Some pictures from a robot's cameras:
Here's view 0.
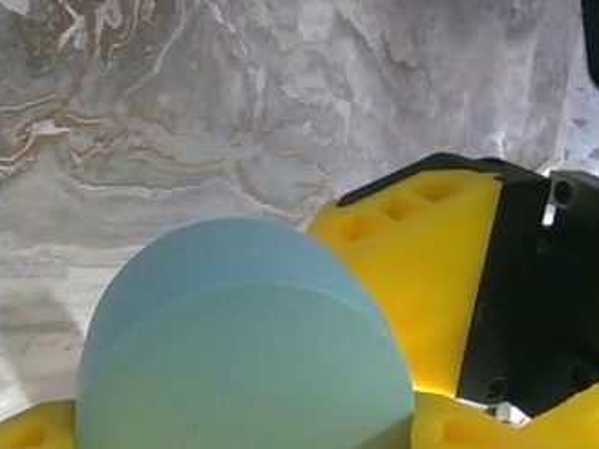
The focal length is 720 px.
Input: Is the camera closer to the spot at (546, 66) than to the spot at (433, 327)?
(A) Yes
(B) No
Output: (B)
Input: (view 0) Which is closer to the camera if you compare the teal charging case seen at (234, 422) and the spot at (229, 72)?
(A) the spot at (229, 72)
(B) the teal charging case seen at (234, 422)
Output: (B)
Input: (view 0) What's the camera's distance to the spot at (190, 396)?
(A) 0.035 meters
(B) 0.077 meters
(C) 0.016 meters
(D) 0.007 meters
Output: (B)
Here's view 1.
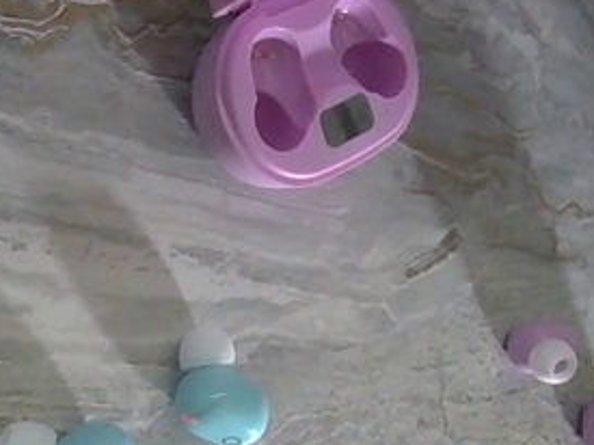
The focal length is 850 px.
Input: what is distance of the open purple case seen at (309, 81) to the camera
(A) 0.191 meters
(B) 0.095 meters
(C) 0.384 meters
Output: (A)
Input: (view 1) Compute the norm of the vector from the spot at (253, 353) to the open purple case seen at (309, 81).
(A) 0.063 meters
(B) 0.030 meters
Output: (A)
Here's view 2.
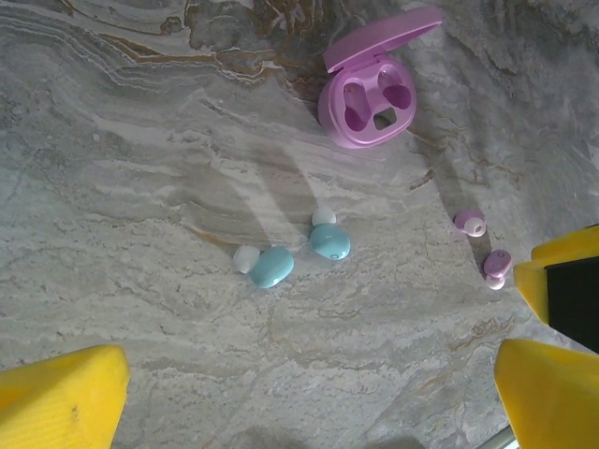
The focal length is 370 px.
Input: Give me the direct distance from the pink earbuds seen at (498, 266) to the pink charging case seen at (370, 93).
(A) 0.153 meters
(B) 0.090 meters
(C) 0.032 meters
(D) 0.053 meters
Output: (A)
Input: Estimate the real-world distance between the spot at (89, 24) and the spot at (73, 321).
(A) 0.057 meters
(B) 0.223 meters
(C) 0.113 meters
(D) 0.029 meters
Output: (C)
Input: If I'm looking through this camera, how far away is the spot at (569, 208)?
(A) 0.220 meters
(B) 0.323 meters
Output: (B)
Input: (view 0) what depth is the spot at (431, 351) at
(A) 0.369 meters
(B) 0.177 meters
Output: (B)
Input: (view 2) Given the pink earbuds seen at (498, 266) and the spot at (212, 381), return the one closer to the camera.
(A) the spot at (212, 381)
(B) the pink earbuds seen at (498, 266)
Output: (A)
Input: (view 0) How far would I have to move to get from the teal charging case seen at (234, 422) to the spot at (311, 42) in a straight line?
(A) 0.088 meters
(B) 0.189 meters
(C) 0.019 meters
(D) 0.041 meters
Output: (B)
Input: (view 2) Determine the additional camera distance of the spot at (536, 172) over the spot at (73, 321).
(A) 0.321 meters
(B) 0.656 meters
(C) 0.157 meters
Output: (C)
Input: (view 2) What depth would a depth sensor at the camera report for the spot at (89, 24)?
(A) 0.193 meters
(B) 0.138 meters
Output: (B)
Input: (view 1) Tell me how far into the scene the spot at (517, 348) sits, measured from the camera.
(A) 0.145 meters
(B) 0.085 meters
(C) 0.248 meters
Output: (C)
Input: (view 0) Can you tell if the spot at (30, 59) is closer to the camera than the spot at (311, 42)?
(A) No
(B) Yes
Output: (B)
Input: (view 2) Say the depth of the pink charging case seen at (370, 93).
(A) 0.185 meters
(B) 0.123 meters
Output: (A)
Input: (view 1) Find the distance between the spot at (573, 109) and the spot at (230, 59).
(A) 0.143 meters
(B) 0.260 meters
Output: (A)
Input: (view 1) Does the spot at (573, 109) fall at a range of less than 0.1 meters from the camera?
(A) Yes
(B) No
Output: (B)
